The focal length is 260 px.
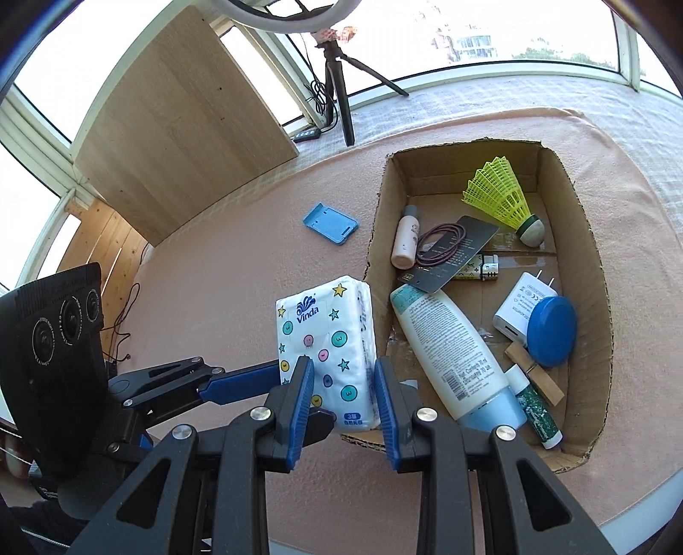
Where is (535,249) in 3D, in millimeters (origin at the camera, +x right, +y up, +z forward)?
(166, 40, 181)

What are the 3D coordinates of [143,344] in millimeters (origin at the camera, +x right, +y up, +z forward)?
(-413, -100, 424)

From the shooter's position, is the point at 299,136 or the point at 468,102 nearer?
the point at 468,102

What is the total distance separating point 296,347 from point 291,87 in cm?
48.6

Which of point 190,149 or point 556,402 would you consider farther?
point 190,149

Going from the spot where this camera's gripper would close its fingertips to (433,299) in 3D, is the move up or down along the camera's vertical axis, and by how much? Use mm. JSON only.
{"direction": "up", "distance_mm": 34}

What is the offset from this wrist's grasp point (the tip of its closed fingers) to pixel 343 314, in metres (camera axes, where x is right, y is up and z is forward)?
(-0.001, 0.028, -0.011)

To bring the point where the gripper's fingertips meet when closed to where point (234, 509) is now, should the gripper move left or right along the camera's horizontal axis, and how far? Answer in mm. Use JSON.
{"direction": "left", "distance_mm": 24}

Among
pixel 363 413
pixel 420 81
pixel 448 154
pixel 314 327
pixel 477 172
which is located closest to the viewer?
pixel 363 413

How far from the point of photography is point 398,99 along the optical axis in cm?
39.7

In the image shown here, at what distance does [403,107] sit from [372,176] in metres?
0.205

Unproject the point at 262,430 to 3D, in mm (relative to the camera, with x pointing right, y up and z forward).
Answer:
(-24, -40, 69)

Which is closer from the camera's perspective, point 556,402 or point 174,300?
point 556,402

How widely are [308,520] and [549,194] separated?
1.208ft

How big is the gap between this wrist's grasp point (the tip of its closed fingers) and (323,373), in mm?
18

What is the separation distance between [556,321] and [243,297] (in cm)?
33.1

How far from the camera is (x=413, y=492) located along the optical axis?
154 mm

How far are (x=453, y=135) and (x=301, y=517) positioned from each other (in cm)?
47.2

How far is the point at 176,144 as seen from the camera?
1.269ft

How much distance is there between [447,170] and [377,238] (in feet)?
0.367

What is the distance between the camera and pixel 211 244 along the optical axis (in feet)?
1.427

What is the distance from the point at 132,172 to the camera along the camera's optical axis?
1.364 feet

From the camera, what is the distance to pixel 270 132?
396 millimetres

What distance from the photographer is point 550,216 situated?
17.9 cm

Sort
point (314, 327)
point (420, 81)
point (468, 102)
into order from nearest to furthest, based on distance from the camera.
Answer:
point (314, 327), point (468, 102), point (420, 81)

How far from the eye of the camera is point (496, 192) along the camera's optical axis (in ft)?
0.582

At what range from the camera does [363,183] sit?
1.039 feet
